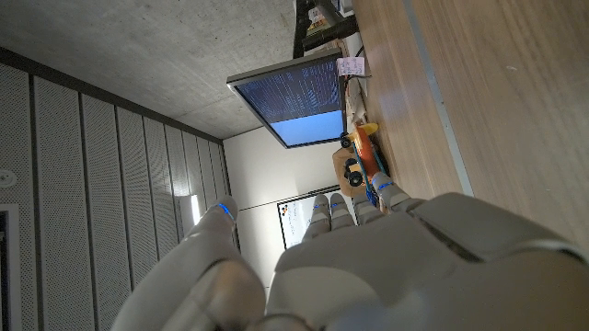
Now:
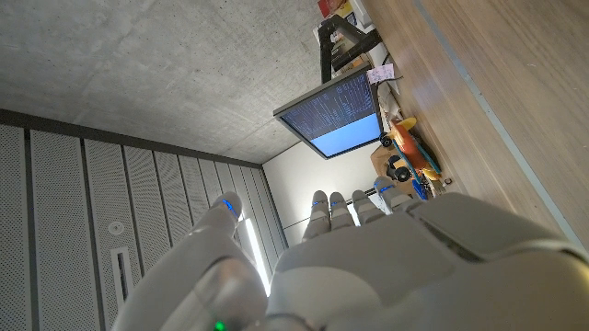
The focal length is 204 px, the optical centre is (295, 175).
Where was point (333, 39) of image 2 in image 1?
[312, 19]
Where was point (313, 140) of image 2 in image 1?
[273, 124]
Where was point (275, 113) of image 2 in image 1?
[230, 80]
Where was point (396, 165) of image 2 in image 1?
[351, 168]
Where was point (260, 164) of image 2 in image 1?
[221, 139]
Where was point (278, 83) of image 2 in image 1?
[249, 53]
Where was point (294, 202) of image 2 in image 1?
[252, 187]
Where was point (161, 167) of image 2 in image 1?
[88, 116]
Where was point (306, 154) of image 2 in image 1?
[271, 139]
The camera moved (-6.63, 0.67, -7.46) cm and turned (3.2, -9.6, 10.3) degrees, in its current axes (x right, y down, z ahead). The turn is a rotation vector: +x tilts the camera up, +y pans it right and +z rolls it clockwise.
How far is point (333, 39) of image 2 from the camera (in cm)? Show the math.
Match in image 1: (312, 19)
Lens distortion: small, but non-square pixels can throw off triangulation
Depth ≈ 95.6 cm
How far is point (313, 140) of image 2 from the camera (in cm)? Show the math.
Match in image 1: (273, 124)
Lens distortion: small
With the camera's turn undone = (273, 124) rotated by (-3.2, 9.6, -10.3) degrees = (300, 138)
Disparity in x = 300 - 313 = -13 px
Pixels from centre = 300 - 295 = 5 px
Depth = (focal length · move right - pixels from centre · move ahead) / disparity = (204 · (-6.63) - 5 · (-7.46)) / (-13) = (-1352.52 - (-37.3)) / (-13) = -1315.22 / (-13) = 101.2 cm
